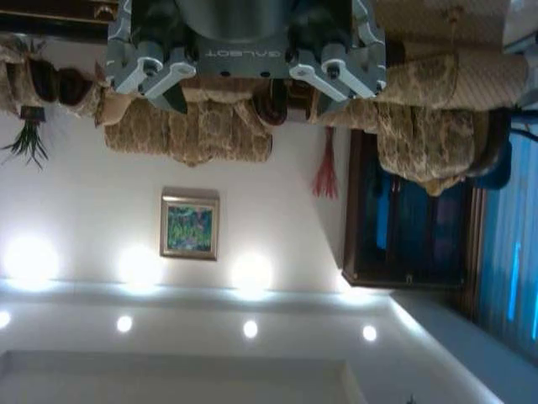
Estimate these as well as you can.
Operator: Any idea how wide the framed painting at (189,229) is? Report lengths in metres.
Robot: approx. 0.79 m
